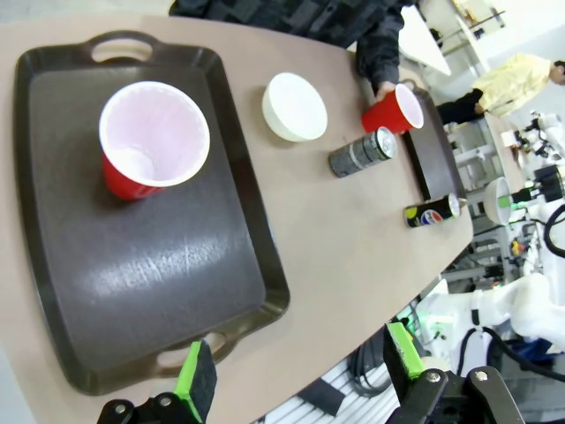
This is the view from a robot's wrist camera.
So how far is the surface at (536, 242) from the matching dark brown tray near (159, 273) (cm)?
~248.1 cm
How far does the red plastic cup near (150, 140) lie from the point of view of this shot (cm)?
The depth is 32.3 cm.
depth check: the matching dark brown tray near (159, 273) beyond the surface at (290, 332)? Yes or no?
no
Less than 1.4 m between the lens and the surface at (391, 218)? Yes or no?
yes
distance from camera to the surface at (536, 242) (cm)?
I'd estimate 177.4 cm.
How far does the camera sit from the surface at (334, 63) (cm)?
Roughly 66.4 cm.
